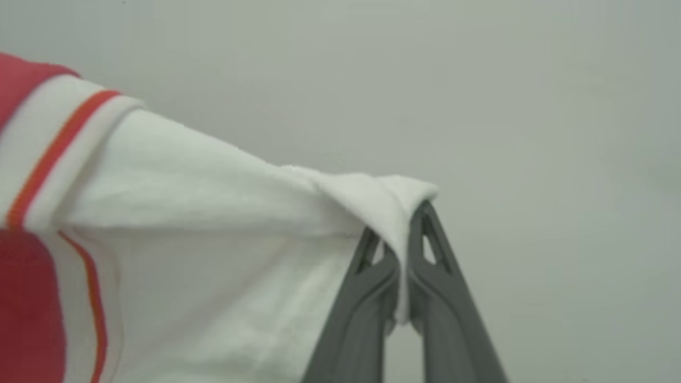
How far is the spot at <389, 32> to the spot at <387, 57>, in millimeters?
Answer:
Around 21 mm.
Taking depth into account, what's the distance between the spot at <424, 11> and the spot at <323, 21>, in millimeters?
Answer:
Close to 89 mm.
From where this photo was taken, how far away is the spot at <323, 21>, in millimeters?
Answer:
It's 363 mm away.
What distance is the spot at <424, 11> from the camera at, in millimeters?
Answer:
I'd say 346 mm.
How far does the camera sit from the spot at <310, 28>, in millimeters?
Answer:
Looks like 368 mm.
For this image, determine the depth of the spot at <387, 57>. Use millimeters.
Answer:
About 363 mm.
